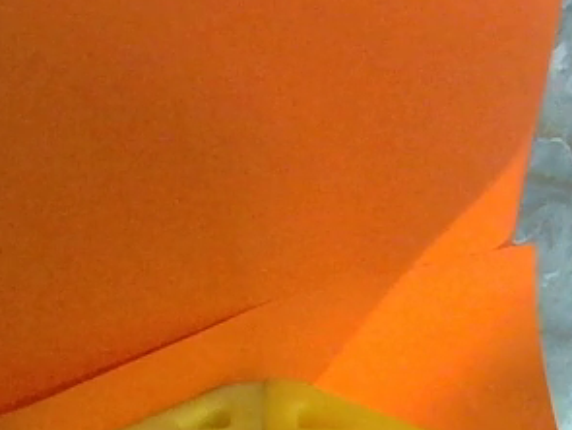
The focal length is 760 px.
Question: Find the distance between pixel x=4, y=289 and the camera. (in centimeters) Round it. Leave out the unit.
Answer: 7

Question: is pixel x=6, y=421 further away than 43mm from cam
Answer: Yep

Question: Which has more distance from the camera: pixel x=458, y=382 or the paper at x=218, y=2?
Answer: pixel x=458, y=382

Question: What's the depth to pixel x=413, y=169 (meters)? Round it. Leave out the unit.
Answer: 0.11

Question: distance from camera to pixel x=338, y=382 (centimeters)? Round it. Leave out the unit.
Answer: 11

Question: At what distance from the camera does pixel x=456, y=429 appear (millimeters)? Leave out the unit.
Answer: 125

